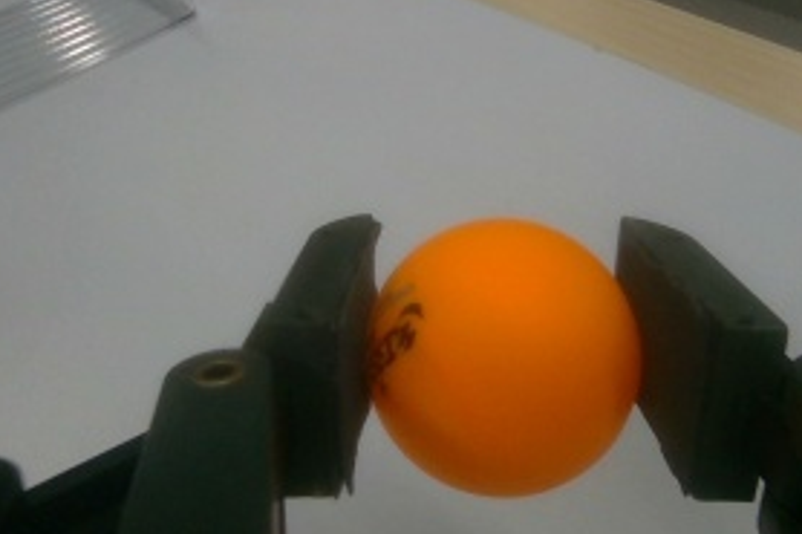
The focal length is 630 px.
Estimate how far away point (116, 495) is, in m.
0.064
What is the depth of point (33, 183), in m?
0.260
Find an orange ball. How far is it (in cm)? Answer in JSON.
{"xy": [503, 359], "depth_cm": 7.4}
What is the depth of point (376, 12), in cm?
34.8
